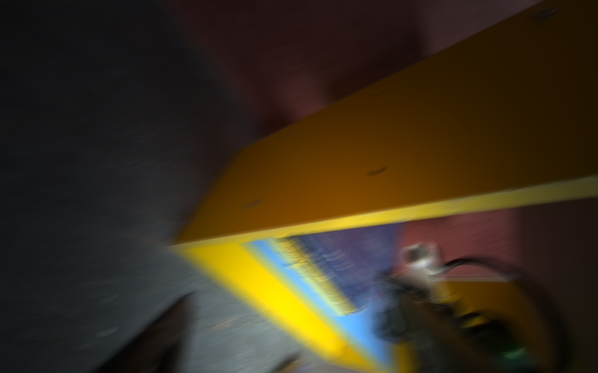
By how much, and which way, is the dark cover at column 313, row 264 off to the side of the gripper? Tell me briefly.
Approximately 2.1 cm right.
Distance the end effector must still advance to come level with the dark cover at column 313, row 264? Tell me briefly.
Something like 11.5 cm.
